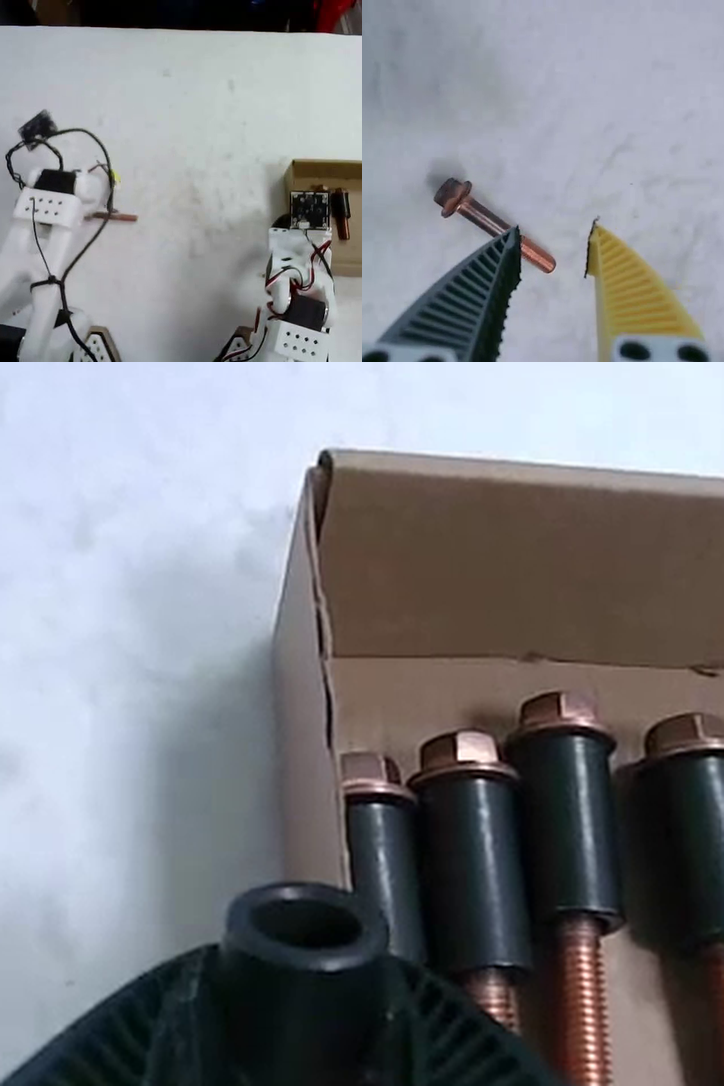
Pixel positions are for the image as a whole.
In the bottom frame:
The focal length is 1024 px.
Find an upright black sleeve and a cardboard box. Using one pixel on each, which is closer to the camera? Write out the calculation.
Upright black sleeve: pixel (287, 1029), depth ≈ 11.8 cm
Cardboard box: pixel (615, 552), depth ≈ 19.0 cm
Depths: 11.8 < 19.0
Closer to the camera: upright black sleeve
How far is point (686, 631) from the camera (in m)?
0.21
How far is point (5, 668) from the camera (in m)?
0.20
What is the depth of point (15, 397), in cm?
22.5
